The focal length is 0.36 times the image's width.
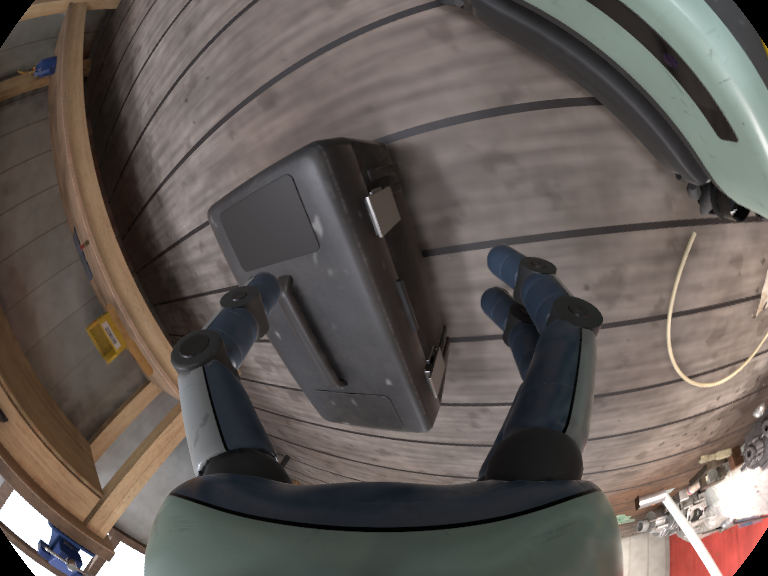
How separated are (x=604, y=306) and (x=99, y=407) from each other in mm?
1713

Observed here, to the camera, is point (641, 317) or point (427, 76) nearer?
point (427, 76)

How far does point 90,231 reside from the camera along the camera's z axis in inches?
16.73

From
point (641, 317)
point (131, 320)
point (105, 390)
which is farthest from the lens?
point (105, 390)

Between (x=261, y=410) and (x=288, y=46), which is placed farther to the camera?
(x=261, y=410)

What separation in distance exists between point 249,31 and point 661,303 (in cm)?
86.8

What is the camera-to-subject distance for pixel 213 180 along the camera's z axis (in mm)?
485

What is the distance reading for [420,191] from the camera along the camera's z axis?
368mm

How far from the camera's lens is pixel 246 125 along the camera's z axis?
396mm

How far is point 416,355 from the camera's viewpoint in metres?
0.326

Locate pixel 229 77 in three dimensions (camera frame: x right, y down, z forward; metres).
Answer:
(-0.295, -0.402, 0.352)

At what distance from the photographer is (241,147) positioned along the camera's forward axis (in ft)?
1.388

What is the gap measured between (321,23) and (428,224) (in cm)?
36.9

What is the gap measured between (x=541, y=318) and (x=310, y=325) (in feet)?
0.898

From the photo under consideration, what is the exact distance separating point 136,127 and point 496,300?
3.401 feet

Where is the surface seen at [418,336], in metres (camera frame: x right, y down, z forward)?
(0.044, 0.061, 0.339)

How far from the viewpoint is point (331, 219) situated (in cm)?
23.2

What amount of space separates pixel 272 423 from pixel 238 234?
1.063 metres

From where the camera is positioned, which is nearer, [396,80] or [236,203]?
[236,203]

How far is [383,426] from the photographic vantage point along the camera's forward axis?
1.220ft

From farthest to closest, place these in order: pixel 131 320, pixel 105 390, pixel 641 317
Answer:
1. pixel 105 390
2. pixel 131 320
3. pixel 641 317

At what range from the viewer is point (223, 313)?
3.58 inches

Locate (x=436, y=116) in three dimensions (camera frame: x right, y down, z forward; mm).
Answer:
(69, -226, 307)
